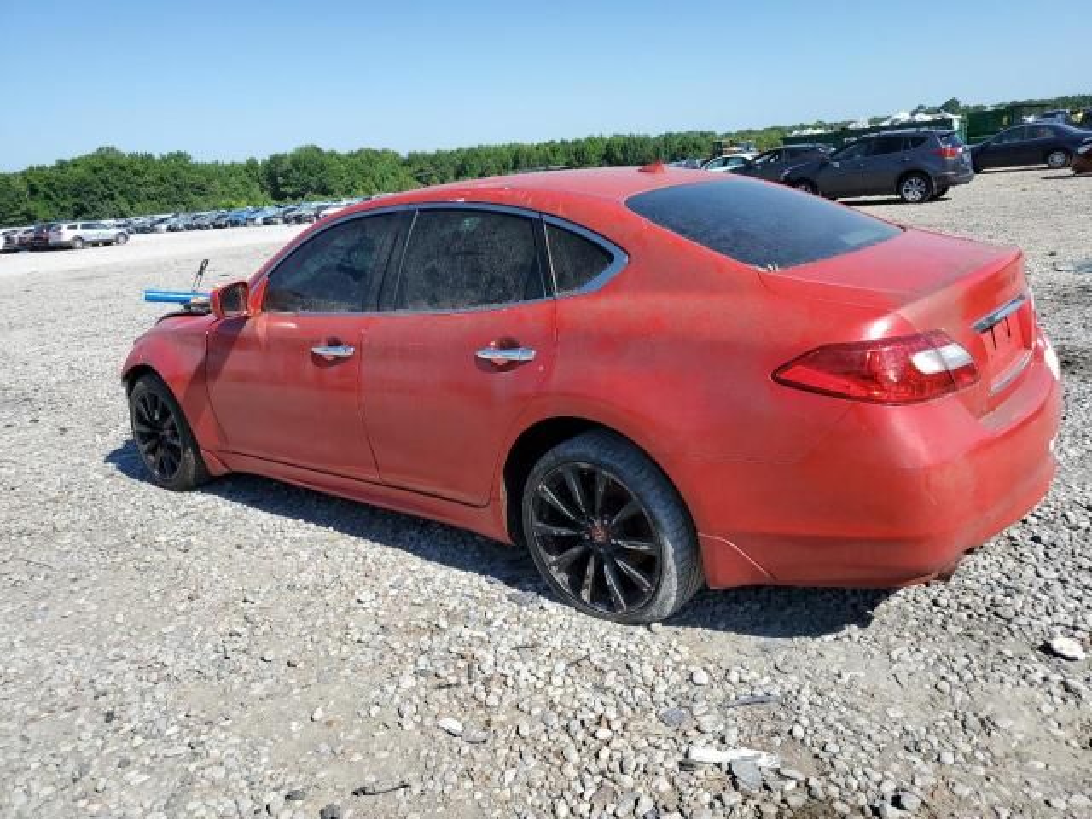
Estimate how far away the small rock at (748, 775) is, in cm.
254.8
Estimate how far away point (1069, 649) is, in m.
2.963
